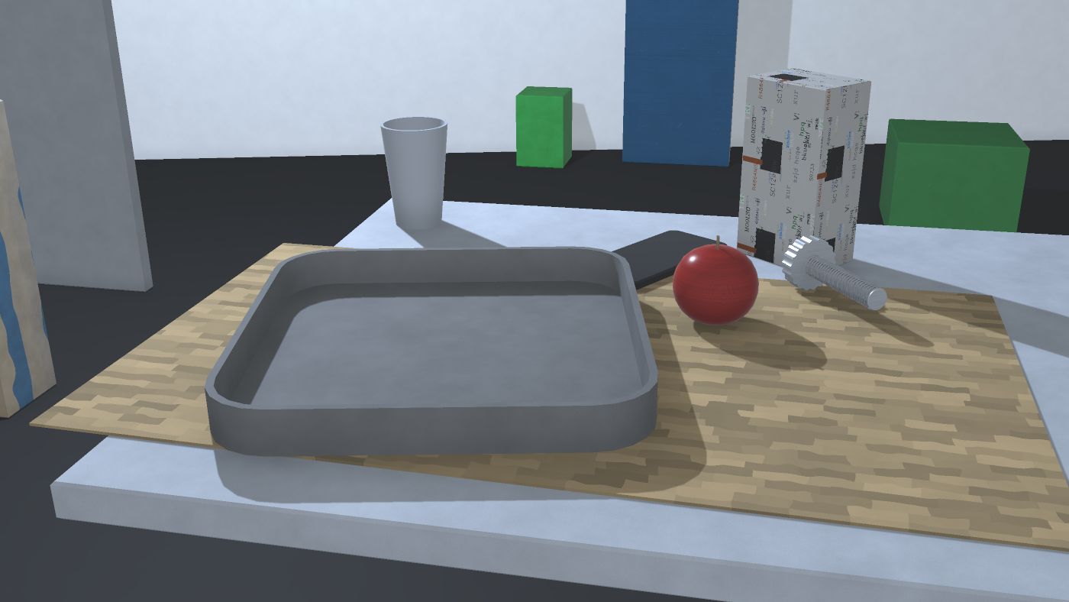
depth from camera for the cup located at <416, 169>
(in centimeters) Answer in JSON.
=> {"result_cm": 113.5}
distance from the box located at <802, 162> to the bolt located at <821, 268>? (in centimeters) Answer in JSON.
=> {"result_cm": 10.9}
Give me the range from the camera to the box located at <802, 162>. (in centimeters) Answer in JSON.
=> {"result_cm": 100.0}
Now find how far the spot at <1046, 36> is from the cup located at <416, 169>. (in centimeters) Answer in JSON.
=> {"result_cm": 394.1}
